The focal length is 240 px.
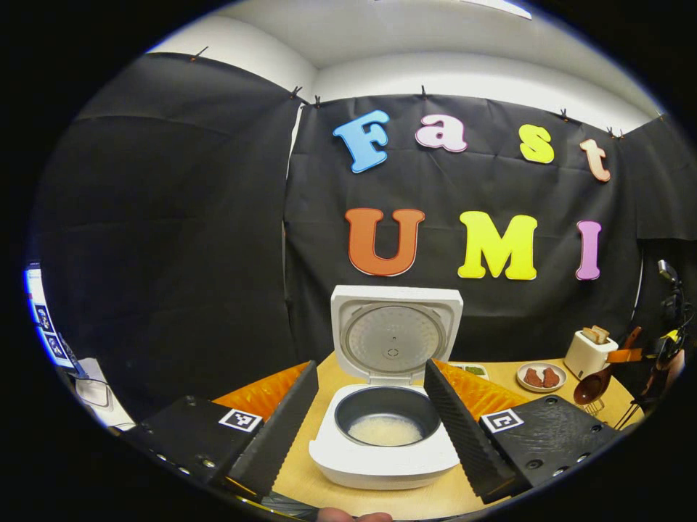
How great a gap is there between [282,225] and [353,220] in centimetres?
32.1

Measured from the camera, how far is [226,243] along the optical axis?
759mm

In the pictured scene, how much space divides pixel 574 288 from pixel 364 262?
38.26 inches

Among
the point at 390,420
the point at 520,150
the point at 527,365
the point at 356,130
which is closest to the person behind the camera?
the point at 390,420

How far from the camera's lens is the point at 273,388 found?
0.102 meters

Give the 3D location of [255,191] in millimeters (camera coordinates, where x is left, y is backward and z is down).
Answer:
(378, -841, -310)

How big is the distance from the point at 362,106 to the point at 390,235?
76.1cm

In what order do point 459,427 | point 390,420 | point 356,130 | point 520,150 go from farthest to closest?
point 356,130, point 520,150, point 390,420, point 459,427

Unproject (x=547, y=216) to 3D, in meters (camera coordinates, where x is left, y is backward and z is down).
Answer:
(-0.810, -0.677, -0.219)

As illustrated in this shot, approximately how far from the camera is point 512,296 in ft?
2.463

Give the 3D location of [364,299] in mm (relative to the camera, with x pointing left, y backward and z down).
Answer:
(-26, -374, 72)

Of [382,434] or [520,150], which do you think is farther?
[520,150]

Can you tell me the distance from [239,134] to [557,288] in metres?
1.474

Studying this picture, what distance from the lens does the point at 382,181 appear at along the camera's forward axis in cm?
91.2

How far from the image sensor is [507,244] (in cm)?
75.7

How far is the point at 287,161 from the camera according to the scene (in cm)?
95.3

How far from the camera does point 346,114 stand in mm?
936

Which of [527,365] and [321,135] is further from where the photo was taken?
[321,135]

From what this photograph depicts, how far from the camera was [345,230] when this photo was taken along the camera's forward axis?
38.80 inches

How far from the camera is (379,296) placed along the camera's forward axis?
0.369m

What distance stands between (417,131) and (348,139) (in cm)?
31.5

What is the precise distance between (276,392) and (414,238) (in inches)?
34.19

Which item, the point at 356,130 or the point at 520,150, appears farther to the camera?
the point at 356,130
